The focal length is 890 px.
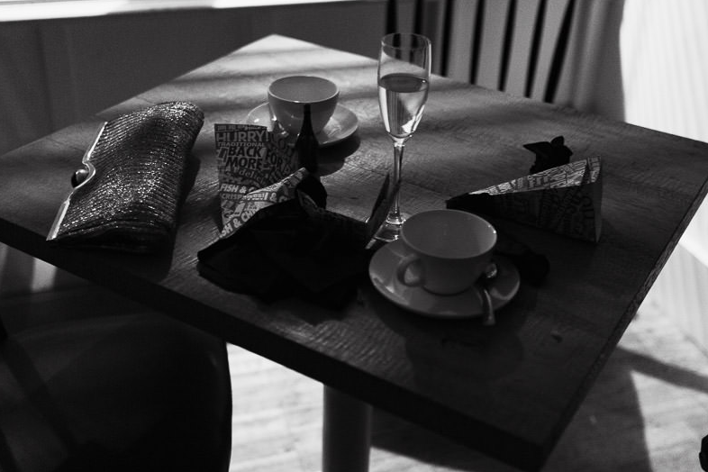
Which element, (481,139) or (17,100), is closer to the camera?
(481,139)

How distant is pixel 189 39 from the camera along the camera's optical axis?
221 cm

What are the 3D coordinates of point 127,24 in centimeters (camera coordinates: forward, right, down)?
(215, -54, -51)

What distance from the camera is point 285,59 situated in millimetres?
1680

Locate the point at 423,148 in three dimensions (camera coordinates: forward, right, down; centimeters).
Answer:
(139, 11, -14)

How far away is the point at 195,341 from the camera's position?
140cm

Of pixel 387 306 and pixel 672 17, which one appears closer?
pixel 387 306

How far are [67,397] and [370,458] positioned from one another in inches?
28.0

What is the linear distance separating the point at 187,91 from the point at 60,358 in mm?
487

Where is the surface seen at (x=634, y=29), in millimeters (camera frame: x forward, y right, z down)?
(2383, 756, -557)

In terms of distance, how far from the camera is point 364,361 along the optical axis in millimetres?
931

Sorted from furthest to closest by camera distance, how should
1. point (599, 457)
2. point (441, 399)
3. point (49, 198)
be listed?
point (599, 457)
point (49, 198)
point (441, 399)

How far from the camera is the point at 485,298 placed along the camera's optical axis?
0.99 m

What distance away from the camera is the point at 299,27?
228 cm

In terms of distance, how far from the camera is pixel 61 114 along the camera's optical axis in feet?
7.25

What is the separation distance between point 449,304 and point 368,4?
57.4 inches

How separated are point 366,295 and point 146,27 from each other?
1.37 meters

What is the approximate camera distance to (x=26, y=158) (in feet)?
4.27

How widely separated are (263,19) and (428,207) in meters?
1.17

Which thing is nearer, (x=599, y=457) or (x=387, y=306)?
(x=387, y=306)

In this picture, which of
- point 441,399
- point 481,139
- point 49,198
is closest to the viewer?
point 441,399

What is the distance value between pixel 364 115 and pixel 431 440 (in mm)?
790

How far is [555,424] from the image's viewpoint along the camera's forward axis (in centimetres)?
86
